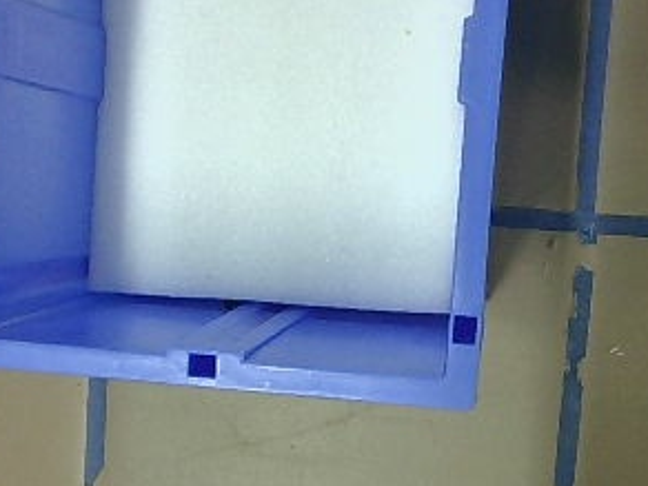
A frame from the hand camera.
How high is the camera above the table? approximately 50.4 centimetres
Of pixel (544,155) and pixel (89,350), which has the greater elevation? pixel (89,350)
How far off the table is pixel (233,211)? approximately 3.4 centimetres
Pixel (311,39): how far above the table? approximately 3.2 centimetres
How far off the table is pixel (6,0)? approximately 12.0 centimetres
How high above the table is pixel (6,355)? approximately 13.7 centimetres
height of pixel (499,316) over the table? approximately 0.0 centimetres
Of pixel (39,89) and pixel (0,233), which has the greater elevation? pixel (0,233)
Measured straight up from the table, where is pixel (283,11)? approximately 3.2 centimetres
